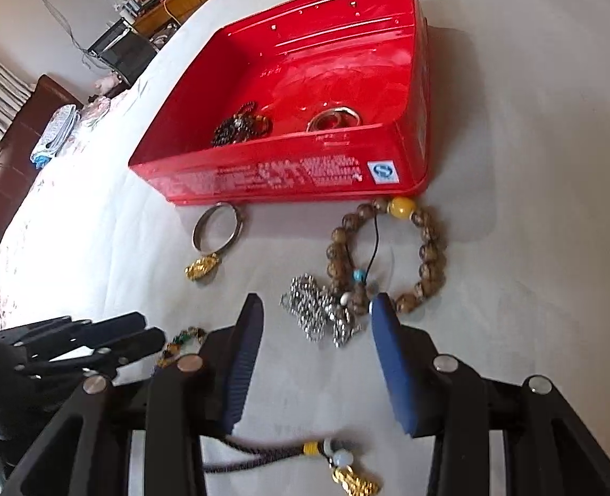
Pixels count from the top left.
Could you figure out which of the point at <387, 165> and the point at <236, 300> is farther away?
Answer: The point at <236, 300>
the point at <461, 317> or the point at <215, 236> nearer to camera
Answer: The point at <461, 317>
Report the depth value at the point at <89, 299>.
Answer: 31.4 cm
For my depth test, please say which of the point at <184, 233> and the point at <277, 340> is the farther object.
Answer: The point at <184, 233>
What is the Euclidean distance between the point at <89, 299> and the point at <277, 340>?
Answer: 25.9 cm
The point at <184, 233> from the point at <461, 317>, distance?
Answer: 23.5 cm
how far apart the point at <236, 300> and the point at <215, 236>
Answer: 6.6 cm
